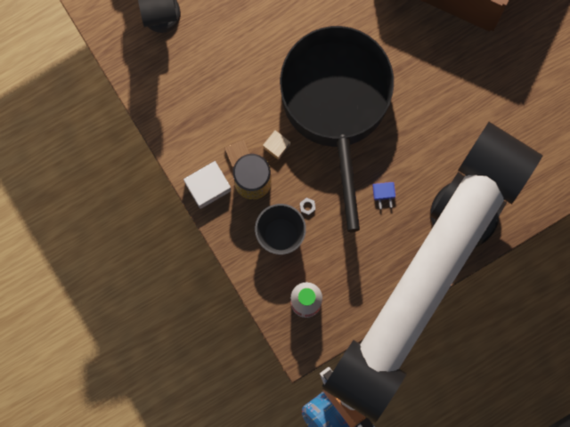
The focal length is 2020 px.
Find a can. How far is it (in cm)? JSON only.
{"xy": [252, 176], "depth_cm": 350.2}
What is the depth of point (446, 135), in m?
3.633
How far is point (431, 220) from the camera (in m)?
3.584
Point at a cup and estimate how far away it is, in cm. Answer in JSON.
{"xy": [280, 229], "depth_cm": 360.9}
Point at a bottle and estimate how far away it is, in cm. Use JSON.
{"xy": [306, 300], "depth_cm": 346.7}
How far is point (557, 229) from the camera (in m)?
4.217
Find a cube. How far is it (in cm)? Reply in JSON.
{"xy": [276, 144], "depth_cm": 359.7}
